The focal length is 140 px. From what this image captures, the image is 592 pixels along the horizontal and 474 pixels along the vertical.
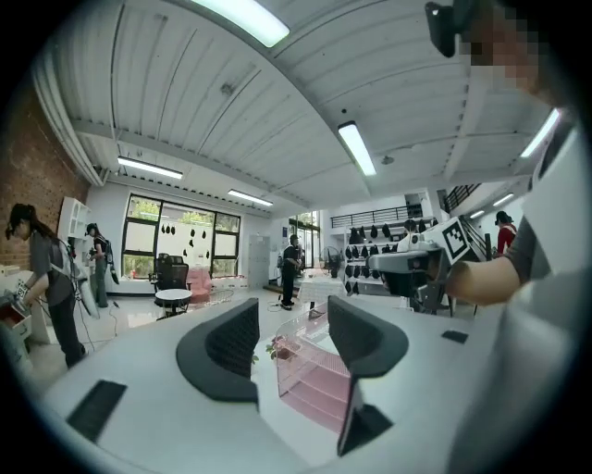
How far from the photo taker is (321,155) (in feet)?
7.341

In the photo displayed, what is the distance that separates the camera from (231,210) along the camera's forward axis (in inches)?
187.95

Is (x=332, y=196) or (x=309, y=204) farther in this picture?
(x=309, y=204)

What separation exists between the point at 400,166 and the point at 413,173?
0.521m

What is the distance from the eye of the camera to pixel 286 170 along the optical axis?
274.1 cm

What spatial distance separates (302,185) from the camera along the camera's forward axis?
3.403 m

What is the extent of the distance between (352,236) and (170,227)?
4.987 metres

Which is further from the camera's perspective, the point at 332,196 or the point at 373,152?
the point at 332,196

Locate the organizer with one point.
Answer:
(314, 379)

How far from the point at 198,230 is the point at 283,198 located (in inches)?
113.39

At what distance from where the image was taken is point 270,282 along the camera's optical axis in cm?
499.7

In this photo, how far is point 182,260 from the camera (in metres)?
2.209

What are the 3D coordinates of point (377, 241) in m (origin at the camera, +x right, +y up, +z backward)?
(1.813, -0.155, -2.789)

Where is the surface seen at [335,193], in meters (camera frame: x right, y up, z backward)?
(1.163, 1.165, -3.861)

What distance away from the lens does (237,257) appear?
4864 mm

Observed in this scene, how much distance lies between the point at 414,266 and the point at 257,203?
497.9 cm

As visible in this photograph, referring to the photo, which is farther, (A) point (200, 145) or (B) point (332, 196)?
(B) point (332, 196)

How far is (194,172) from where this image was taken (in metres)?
2.579
